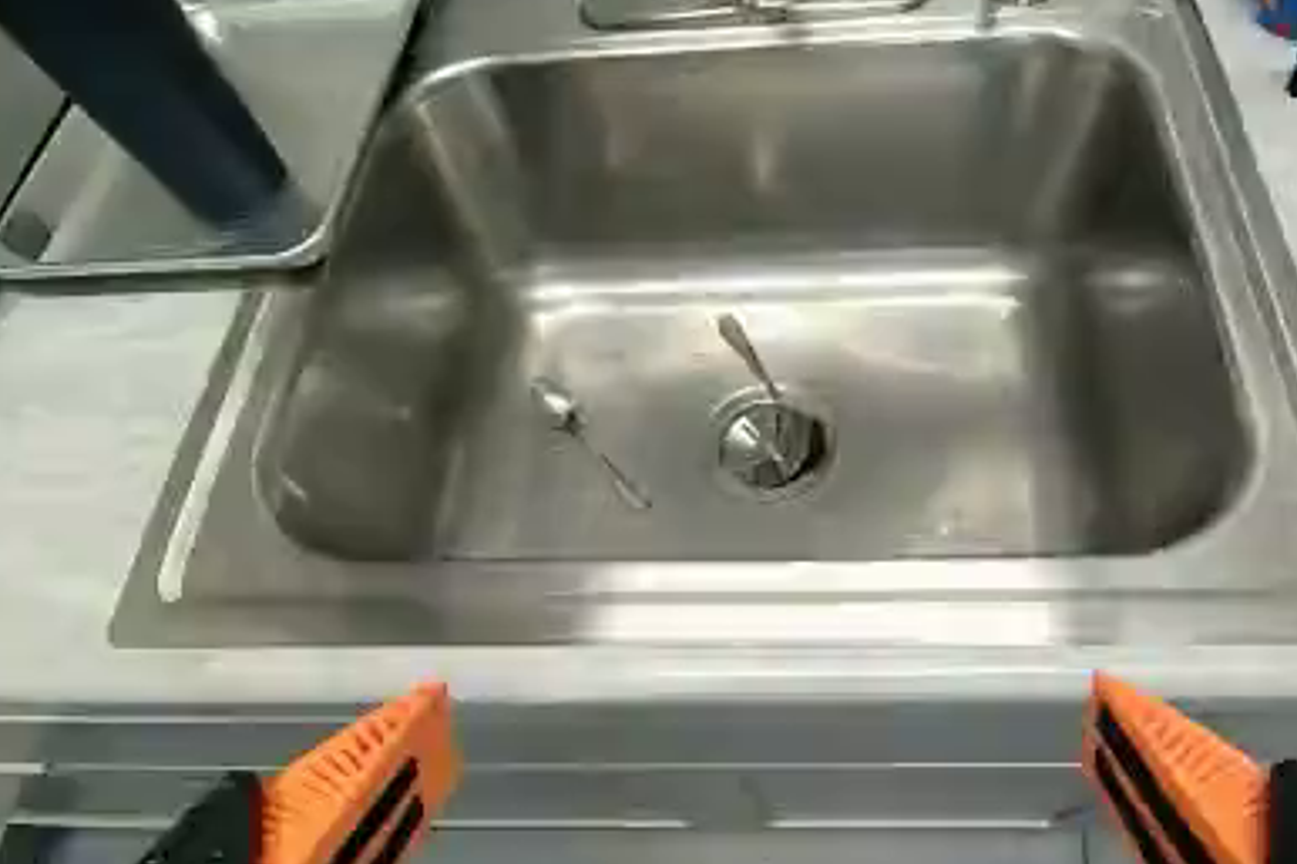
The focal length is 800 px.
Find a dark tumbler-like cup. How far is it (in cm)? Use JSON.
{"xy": [169, 95], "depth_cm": 45.4}
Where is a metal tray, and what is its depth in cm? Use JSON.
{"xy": [304, 28], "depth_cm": 62.1}
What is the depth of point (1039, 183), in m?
0.636
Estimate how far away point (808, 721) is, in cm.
41.5
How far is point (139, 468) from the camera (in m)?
0.446
